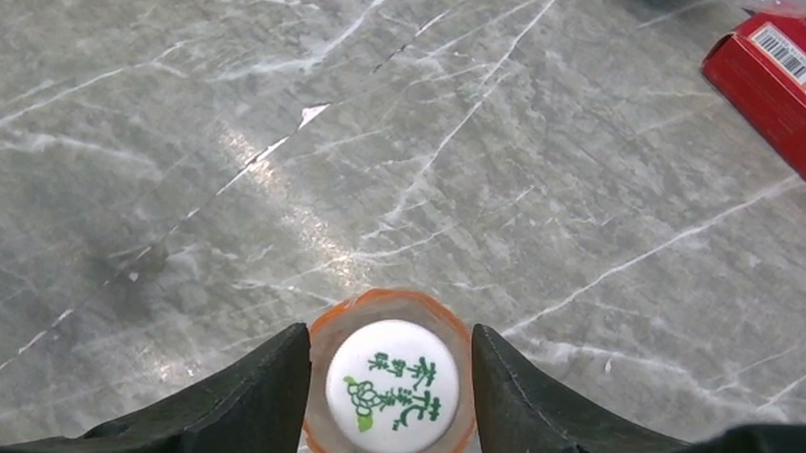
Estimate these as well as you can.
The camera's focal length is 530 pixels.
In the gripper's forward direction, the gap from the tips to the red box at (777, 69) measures 9.1 inches.
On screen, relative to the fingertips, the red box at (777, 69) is higher.
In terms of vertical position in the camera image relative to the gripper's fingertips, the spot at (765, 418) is further down.
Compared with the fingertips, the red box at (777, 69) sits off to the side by 9.4 inches right.
